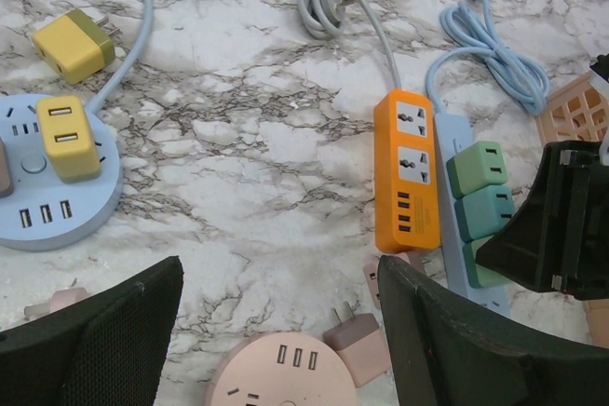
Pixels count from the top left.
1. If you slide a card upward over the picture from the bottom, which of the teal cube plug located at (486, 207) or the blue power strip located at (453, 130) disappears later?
The blue power strip.
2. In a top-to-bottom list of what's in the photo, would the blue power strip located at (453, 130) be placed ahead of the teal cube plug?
Yes.
